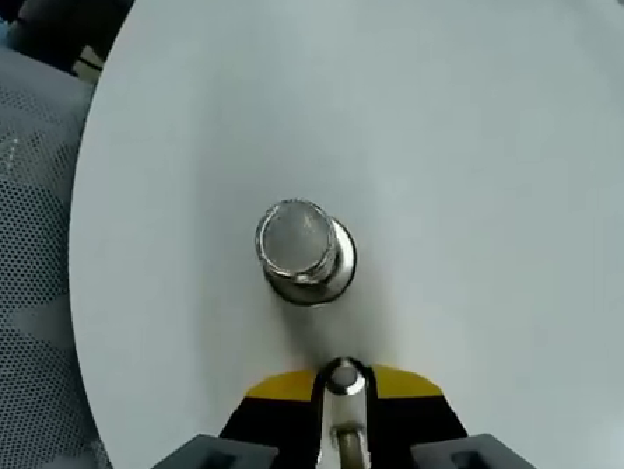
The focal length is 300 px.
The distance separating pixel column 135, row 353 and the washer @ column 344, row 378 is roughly 0.108 m.
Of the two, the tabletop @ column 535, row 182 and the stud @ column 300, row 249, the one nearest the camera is the stud.
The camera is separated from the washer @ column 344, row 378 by 0.119 m.
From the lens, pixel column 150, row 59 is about 0.162 m away.
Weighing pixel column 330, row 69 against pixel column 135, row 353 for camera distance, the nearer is pixel column 135, row 353.
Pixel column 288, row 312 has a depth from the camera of 0.128 m.
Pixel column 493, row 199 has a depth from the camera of 0.132 m.
